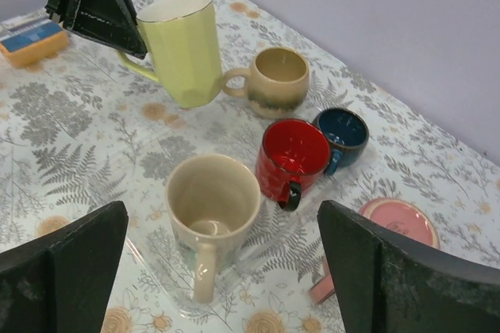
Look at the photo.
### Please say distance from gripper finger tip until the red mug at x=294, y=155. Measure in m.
0.371 m.

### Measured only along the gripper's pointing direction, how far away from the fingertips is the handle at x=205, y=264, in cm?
4.6 cm.

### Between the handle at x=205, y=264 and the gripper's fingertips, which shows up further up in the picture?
The gripper's fingertips.

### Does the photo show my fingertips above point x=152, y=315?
Yes.

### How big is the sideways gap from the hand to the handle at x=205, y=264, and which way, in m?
Left by 0.016 m.

